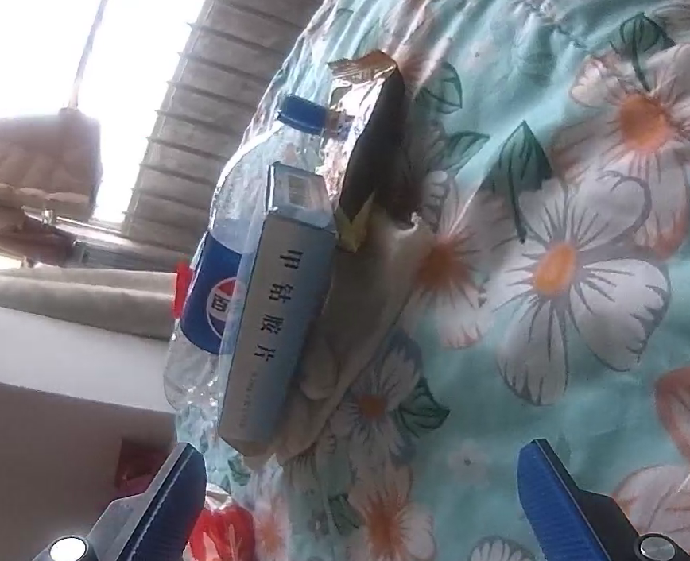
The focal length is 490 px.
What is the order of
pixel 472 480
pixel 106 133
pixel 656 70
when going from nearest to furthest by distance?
pixel 656 70 → pixel 472 480 → pixel 106 133

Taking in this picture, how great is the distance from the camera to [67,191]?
178.0cm

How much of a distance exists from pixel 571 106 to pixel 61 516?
5.678 ft

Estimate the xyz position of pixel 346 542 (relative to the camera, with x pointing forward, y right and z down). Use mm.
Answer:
(211, 0, 125)

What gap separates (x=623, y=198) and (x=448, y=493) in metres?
0.117

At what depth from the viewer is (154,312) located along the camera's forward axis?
1526 mm

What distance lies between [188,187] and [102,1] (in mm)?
1122

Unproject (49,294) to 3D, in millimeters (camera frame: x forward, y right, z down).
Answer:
(1388, -965, 24)

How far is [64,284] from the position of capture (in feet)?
4.720

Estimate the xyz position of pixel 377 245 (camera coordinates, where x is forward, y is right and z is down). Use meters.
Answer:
(0.219, 0.014, -0.016)

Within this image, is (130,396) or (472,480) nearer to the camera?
(472,480)

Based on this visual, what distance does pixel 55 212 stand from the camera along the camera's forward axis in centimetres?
174.6

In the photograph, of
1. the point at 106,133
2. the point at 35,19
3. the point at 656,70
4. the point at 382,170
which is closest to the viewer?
the point at 656,70

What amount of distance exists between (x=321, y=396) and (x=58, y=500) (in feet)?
4.931

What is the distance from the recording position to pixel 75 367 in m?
1.283

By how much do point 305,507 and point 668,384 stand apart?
0.209m

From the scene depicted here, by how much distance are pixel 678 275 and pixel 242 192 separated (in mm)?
253

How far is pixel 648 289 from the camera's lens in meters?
0.110

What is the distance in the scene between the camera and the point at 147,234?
2620 millimetres

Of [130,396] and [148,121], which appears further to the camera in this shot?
[148,121]

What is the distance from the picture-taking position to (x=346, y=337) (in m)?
0.238

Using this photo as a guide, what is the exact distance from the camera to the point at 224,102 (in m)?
2.247

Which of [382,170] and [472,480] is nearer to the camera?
[472,480]
